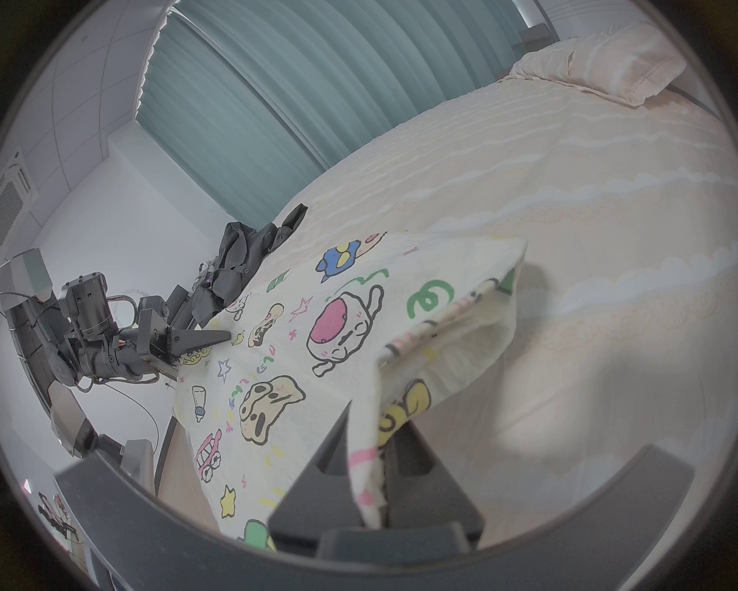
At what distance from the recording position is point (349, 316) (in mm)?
101

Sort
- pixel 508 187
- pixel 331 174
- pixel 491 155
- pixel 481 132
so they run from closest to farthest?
pixel 508 187
pixel 491 155
pixel 481 132
pixel 331 174

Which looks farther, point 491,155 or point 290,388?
point 491,155

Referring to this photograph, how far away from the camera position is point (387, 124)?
110.1 cm

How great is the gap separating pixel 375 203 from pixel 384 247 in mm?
177

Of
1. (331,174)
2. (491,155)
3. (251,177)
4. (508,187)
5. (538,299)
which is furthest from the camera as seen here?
(251,177)

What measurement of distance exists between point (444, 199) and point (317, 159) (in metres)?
1.705

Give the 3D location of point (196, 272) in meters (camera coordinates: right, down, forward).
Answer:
(-2.150, -0.296, 1.991)

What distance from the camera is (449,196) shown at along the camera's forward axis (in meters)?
0.166

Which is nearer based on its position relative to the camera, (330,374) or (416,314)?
(416,314)

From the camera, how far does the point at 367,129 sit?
1161 millimetres

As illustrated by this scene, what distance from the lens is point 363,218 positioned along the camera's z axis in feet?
0.825

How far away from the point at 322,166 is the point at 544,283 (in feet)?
6.024

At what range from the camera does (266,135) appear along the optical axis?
129.5 centimetres

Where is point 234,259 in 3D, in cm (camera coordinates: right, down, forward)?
(-39.9, -10.9, 51.8)

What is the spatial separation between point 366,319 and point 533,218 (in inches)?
4.82

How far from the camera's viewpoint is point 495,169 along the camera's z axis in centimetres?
14.9

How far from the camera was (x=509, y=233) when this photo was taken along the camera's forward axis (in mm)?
105

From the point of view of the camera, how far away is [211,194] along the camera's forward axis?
1921 millimetres

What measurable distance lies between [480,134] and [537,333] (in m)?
0.303

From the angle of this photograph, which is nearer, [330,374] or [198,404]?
[330,374]

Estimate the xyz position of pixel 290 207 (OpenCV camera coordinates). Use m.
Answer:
(-0.435, -0.489, 1.006)

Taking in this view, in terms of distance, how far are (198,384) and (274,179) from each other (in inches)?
82.94
